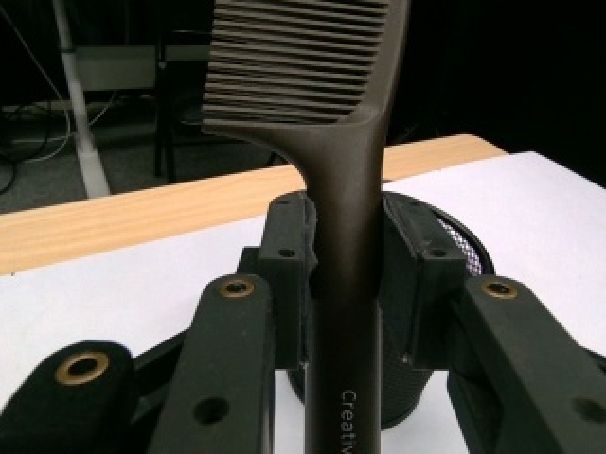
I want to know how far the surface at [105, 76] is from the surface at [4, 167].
Approximately 0.472 m.
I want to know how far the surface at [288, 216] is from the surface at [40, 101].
Approximately 1.887 m.
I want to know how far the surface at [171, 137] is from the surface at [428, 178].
Approximately 0.810 m.
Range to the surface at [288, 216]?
Approximately 0.094 m.
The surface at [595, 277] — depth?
Approximately 0.353 m.
